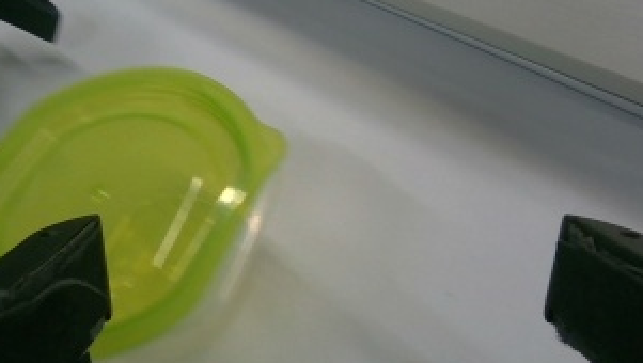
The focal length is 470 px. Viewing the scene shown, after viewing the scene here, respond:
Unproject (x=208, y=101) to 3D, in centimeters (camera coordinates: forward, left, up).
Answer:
(16.9, 4.2, 2.9)

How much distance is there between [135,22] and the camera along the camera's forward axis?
0.30 metres

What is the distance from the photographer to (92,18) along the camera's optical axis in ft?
1.01

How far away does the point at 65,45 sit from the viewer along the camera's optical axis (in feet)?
0.96

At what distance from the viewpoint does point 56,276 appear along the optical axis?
0.07 meters

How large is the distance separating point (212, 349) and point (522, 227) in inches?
4.95

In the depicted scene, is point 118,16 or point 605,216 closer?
point 605,216

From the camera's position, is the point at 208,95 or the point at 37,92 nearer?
the point at 208,95

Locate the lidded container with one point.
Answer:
(122,199)

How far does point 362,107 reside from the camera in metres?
0.23

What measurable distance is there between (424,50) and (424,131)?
0.172ft

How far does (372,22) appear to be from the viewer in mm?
259

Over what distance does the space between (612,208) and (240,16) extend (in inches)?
8.59

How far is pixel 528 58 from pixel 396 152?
0.07m

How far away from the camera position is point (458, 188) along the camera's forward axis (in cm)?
19.3

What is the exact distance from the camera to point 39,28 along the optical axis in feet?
0.87

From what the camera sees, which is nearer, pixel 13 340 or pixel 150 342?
pixel 13 340

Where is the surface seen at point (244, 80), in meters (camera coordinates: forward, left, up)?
(0.251, 0.042, 0.055)
